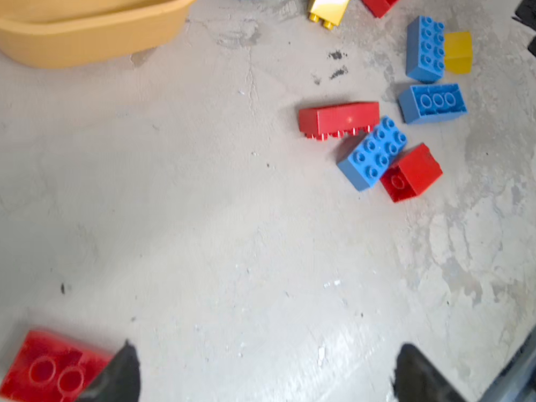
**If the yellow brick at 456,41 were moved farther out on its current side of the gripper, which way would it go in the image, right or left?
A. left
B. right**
B

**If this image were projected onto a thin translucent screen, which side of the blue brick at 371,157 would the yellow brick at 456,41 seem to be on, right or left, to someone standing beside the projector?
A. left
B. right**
B

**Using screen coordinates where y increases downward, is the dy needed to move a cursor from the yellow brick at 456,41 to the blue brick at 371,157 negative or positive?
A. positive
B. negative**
A

